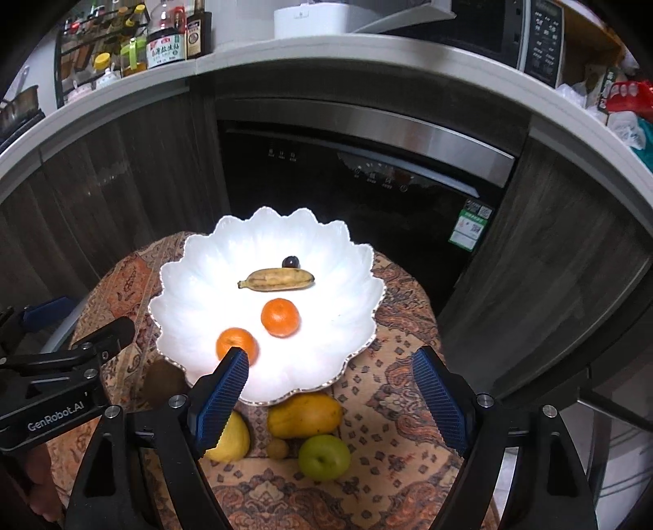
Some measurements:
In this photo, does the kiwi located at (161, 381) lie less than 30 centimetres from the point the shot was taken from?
yes
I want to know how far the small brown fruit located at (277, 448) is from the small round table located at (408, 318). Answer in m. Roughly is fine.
roughly 0.23 metres
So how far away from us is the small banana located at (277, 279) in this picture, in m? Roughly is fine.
roughly 0.33 metres
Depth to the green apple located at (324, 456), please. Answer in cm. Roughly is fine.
roughly 18 centimetres
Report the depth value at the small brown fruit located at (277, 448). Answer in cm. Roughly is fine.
roughly 20 centimetres
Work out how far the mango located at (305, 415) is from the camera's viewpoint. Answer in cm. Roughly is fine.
roughly 22 centimetres
